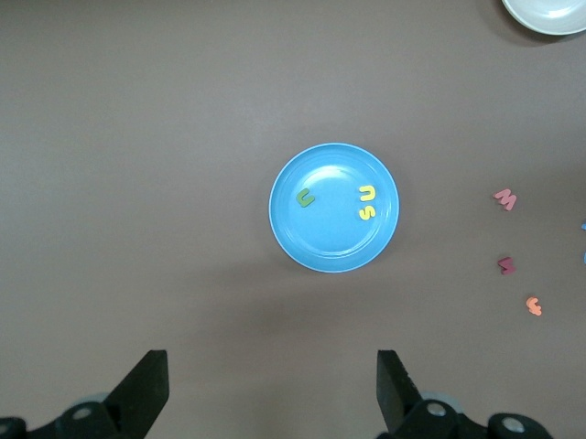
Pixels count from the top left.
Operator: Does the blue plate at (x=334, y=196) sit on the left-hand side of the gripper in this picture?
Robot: no
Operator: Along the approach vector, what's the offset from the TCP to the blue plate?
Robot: Roughly 39.8 centimetres.
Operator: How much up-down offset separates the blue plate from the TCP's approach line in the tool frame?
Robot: Go 7.0 centimetres up.
